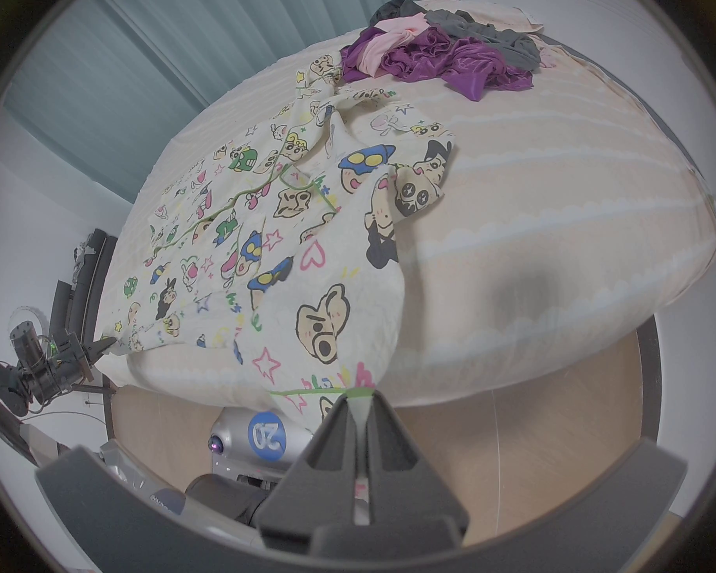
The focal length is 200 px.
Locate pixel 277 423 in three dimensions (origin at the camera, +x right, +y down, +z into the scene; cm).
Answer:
(-14.8, 25.3, 31.4)

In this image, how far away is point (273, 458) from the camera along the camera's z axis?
0.930ft

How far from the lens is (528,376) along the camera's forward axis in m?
0.12

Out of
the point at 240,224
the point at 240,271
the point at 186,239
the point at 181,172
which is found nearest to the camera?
the point at 240,271

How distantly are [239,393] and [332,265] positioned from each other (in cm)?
16.5

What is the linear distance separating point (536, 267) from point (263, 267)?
0.23 metres

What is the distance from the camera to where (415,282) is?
14.3 centimetres

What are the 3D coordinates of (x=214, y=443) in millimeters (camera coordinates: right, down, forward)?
(-313, 343, 313)

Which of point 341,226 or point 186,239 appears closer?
point 341,226

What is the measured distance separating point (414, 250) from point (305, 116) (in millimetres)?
255

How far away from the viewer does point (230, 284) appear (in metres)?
0.19

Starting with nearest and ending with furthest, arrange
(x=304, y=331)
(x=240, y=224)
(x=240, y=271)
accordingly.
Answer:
(x=304, y=331)
(x=240, y=271)
(x=240, y=224)

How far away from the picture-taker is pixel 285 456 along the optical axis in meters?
0.28

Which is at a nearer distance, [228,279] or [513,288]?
[513,288]

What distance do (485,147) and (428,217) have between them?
0.371ft

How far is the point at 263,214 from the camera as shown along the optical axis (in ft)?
0.69

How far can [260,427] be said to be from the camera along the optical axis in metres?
0.32

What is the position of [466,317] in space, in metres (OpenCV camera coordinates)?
(0.074, 0.021, 0.127)

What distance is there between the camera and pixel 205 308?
0.525 feet

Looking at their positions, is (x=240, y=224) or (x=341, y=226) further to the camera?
(x=240, y=224)

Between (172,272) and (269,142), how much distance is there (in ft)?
0.85

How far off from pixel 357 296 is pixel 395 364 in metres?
0.06

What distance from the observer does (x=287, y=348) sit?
0.12m
